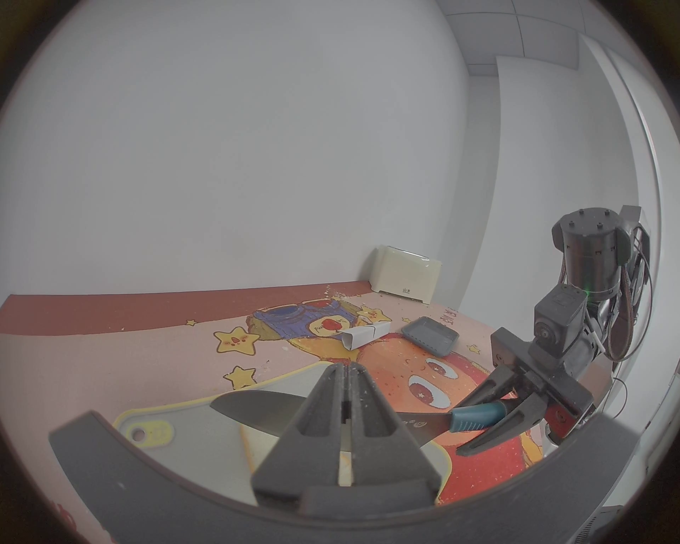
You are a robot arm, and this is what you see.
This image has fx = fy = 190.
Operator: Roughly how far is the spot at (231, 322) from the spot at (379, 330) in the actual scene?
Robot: 25.0 cm
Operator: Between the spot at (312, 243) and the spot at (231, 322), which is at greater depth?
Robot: The spot at (312, 243)
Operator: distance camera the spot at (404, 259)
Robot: 59.1 cm
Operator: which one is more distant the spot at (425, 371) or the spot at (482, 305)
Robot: The spot at (482, 305)
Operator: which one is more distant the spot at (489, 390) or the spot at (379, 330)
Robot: The spot at (379, 330)
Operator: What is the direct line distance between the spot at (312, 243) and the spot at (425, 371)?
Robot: 38.1 cm
